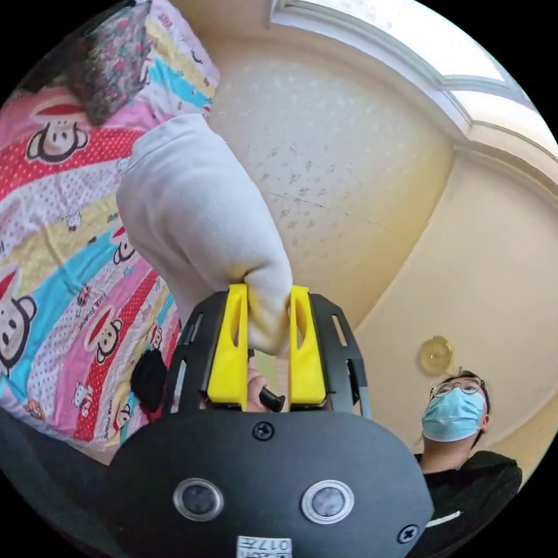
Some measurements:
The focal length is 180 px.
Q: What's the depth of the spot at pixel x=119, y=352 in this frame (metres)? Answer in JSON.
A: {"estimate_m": 0.582}
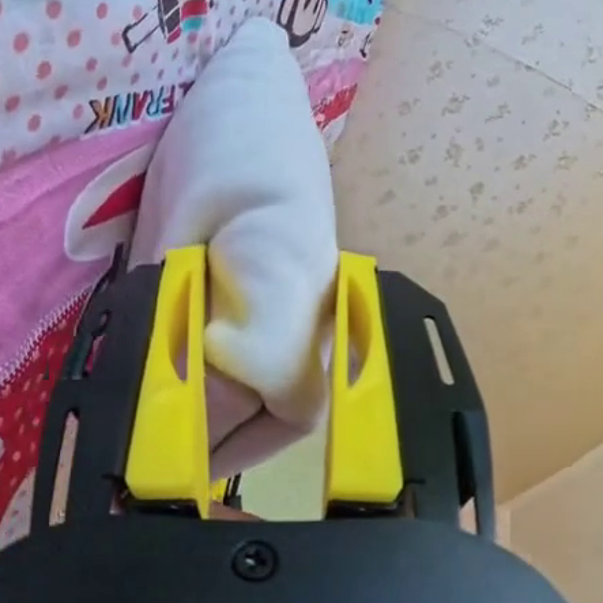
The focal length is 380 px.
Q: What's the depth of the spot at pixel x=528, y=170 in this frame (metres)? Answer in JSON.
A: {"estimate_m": 1.413}
